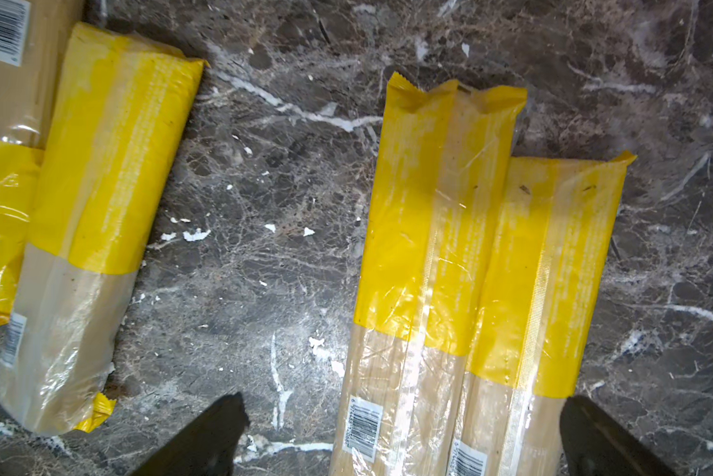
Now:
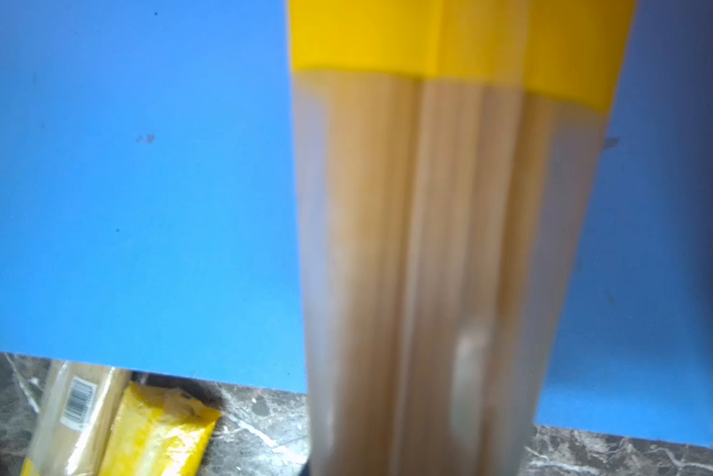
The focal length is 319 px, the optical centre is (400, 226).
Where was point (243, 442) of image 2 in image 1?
[239, 104]
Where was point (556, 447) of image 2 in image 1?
[609, 75]
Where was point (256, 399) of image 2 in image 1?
[253, 49]
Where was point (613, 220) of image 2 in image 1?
out of view
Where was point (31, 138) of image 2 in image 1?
out of view
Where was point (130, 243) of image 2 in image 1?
out of view
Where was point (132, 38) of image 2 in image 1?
out of view
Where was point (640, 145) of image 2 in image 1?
out of view
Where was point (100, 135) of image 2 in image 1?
out of view
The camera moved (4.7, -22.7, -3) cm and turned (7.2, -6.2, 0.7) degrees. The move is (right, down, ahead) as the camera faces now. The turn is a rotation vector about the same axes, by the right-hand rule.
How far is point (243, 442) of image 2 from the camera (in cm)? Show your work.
In image 1: (239, 104)
Lens distortion: small, but non-square pixels can throw off triangulation
Depth by eye ≈ 27.9 cm
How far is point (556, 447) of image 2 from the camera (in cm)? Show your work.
In image 1: (609, 75)
Lens distortion: small, but non-square pixels can throw off triangulation
Depth by eye ≈ 24.1 cm
